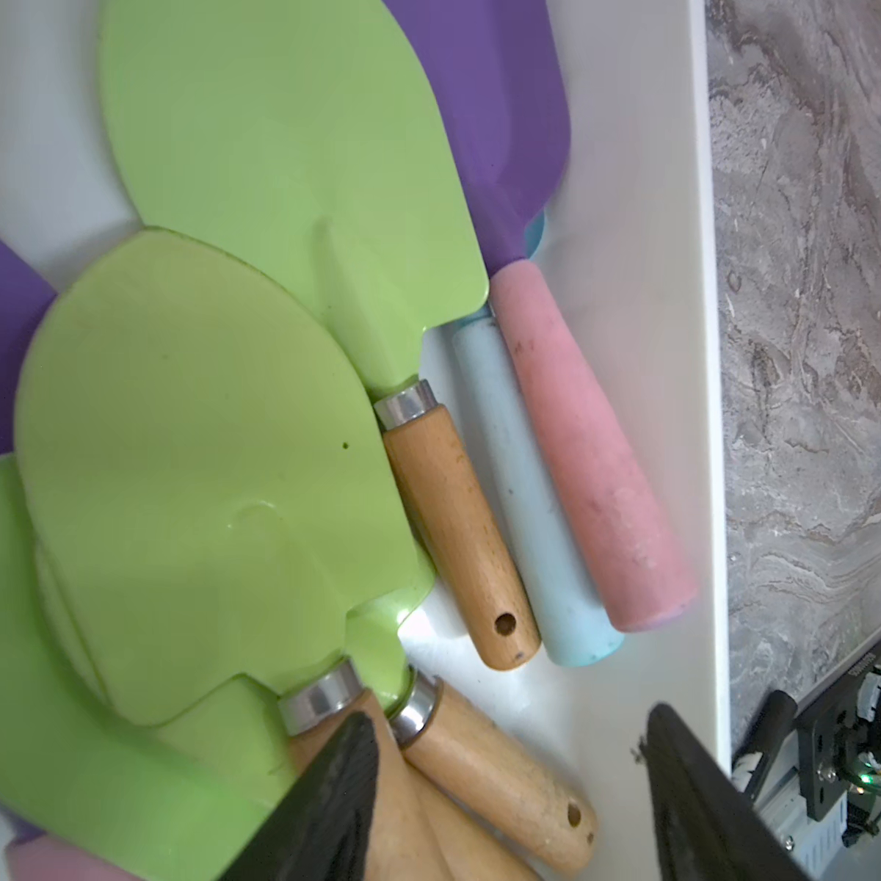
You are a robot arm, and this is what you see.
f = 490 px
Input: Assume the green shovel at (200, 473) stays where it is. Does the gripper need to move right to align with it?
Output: no
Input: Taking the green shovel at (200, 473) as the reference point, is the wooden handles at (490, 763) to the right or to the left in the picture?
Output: right
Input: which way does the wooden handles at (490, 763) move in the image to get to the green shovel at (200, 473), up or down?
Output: up
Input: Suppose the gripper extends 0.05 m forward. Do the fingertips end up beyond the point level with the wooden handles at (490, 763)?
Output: yes
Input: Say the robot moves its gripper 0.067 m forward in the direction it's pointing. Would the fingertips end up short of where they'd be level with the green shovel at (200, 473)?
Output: no
